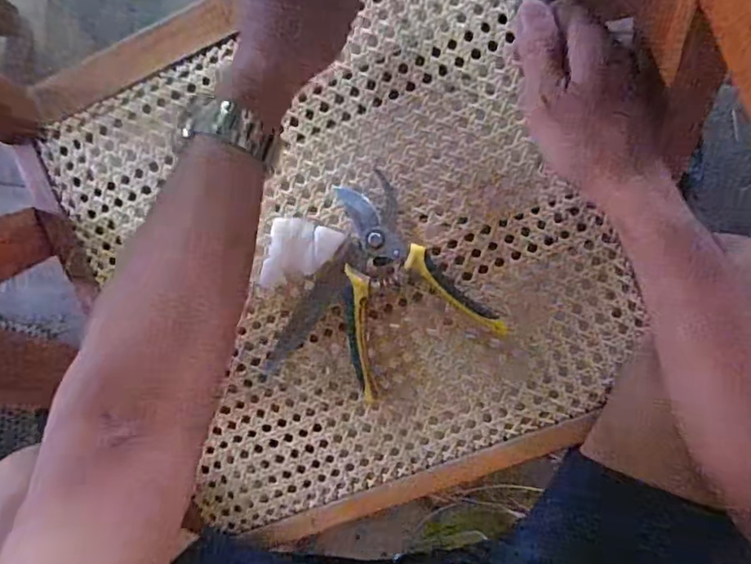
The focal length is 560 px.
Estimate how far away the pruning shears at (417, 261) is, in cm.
48.1
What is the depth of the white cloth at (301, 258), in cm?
48.8
